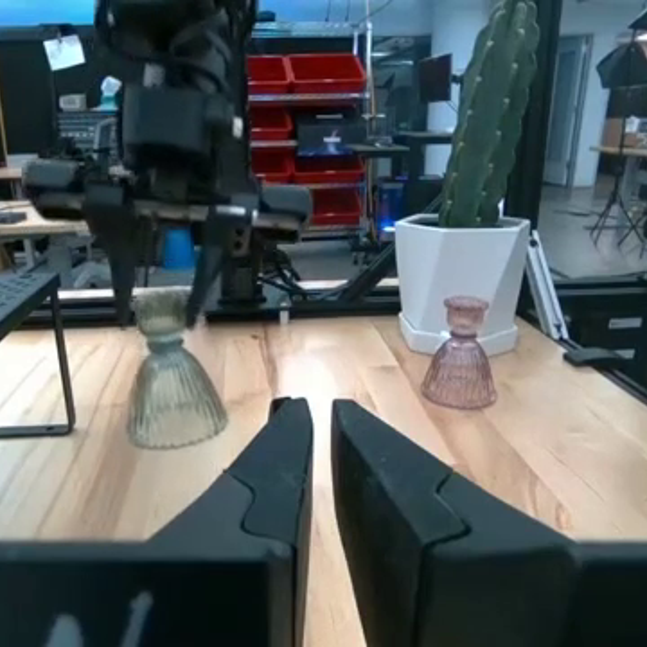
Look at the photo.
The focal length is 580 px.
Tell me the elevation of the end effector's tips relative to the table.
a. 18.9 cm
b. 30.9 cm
a

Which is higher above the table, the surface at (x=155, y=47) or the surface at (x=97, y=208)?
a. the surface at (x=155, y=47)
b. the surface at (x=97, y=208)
a

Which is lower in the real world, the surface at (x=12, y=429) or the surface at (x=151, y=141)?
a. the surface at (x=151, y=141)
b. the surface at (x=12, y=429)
b

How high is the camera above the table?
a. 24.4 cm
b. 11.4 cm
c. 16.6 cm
a

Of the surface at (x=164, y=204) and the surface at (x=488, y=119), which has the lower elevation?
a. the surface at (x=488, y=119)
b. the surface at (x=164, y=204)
b

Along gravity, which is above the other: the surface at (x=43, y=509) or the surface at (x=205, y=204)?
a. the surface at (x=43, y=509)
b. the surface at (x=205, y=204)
b

